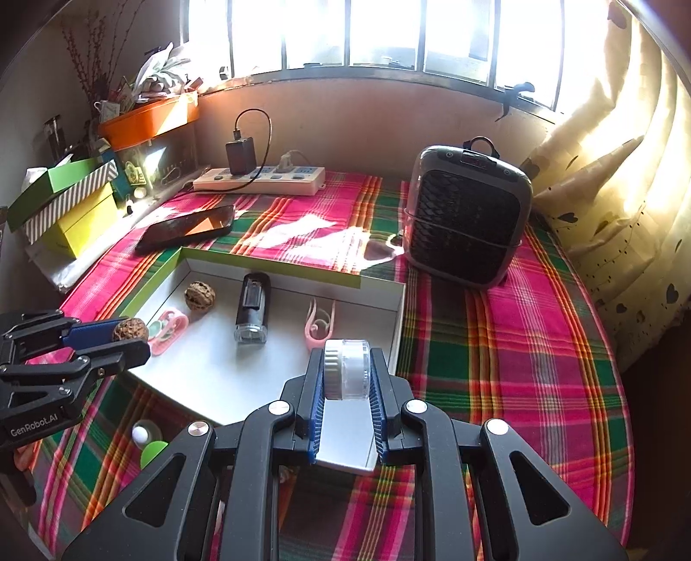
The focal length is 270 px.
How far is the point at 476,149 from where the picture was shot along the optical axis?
1.328ft

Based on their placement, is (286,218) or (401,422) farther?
(286,218)

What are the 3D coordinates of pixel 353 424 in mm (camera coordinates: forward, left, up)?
(165, -7, -92)

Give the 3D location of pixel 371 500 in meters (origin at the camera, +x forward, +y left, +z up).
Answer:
(0.128, -0.017, -0.133)

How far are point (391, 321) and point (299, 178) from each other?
0.952ft

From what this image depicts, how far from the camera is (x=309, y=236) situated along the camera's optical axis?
1.049 feet

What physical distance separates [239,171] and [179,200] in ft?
0.463

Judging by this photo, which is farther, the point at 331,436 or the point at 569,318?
the point at 569,318

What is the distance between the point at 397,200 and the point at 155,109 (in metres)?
0.518

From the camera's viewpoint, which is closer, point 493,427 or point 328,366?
point 493,427

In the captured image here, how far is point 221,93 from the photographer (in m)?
0.449

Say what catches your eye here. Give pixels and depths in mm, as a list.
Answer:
- small round jar [348,369]: 103 mm

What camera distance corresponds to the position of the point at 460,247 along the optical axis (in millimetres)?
230

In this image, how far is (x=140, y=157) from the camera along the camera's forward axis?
1.336ft

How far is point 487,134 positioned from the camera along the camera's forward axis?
14.90 inches

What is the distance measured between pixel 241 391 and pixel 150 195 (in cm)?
54.4

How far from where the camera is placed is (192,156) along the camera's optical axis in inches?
21.00

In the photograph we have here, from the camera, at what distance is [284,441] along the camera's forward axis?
0.068 m
